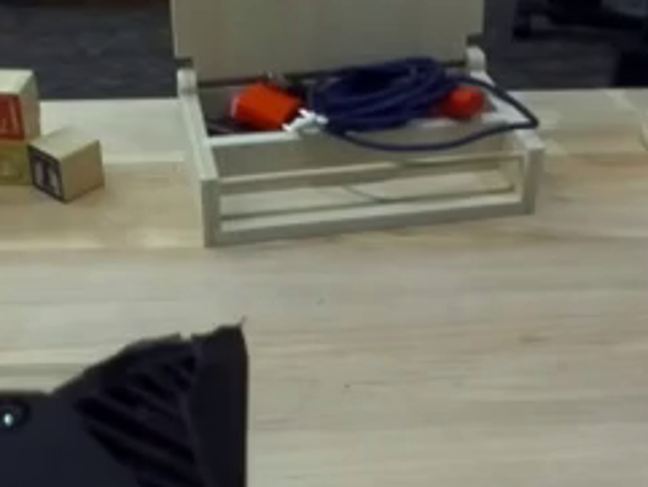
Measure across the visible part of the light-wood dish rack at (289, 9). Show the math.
Actual size ≈ 17.6 cm
Edge pixels: (183, 66), (475, 37)
Apparent size = √((475 - 183)² + (66 - 37)²) = 293 px
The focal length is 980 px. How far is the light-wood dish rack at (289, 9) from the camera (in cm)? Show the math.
Distance = focal length × actual size / apparent size = 980 × 17.6 / 293 = 58.9 cm
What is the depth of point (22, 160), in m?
0.570
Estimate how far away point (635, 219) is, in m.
0.536
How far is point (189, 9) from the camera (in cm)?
56.1
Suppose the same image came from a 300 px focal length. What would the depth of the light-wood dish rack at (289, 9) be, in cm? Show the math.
Distance = focal length × actual size / apparent size = 300 × 17.6 / 293 = 18.0 cm
